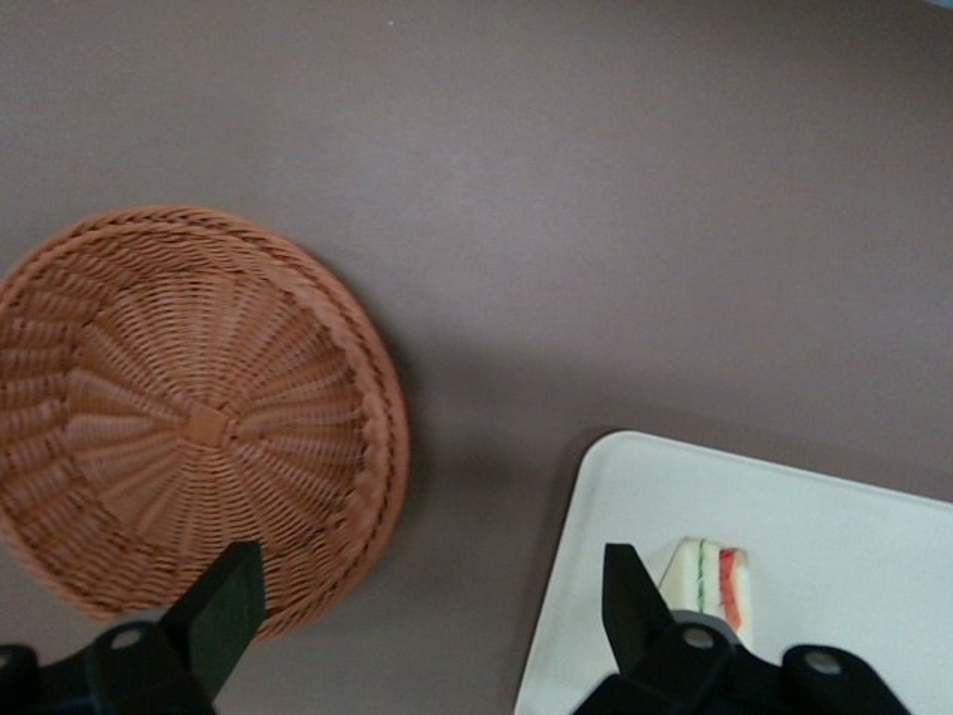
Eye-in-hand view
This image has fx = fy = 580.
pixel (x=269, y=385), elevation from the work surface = 16 mm
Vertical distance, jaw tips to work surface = 253 mm
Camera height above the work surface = 406 mm
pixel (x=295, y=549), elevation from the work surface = 16 mm
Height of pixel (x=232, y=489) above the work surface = 15 mm
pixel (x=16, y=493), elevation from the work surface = 43 mm
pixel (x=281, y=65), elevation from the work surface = 0 mm
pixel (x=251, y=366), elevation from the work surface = 16 mm
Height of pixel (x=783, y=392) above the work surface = 0 mm
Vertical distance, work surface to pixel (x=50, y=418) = 19 mm
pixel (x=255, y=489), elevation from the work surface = 15 mm
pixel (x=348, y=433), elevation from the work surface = 16 mm
